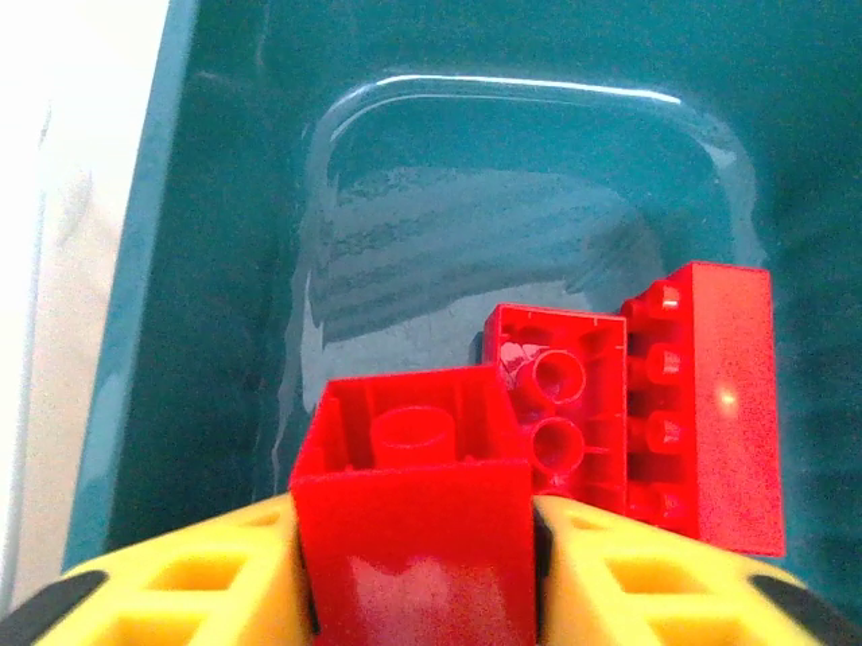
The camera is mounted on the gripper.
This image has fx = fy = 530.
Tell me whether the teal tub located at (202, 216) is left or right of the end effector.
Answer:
Left
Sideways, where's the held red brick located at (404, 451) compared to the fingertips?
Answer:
Left 0.003 meters
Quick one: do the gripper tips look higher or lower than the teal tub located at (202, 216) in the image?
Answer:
Lower
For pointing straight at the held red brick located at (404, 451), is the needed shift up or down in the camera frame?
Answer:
Up
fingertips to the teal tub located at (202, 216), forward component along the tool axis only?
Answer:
0.031 meters
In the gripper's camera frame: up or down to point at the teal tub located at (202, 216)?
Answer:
Up
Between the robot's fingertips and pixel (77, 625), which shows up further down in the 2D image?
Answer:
Pixel (77, 625)
